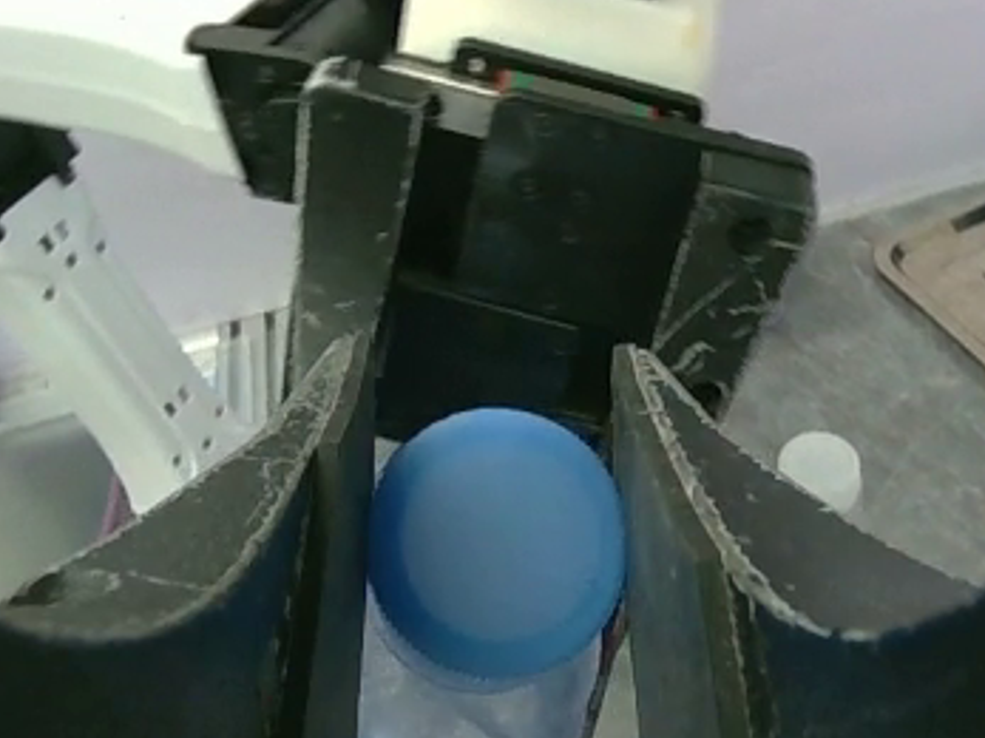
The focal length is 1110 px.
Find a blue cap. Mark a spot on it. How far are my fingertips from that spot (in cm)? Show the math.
Where the fingertips would meet: pixel (502, 376), depth ≈ 14.9 cm
Blue cap: pixel (495, 503), depth ≈ 13.1 cm
Ahead = object depth - fingertip depth = 13.1 - 14.9 = -1.8 cm
Right of the fingertips ≈ -0.1 cm
Down from the fingertips ≈ 1.3 cm
Total distance = sqrt(ahead^2 + right^2 + down^2) = sqrt((-1.8)^2 + (-0.1)^2 + 1.3^2) = 2.2 cm
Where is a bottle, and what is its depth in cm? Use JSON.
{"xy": [495, 594], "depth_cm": 12.6}
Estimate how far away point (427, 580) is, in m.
0.127
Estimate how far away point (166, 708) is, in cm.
5.4
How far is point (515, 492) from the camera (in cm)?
13.2
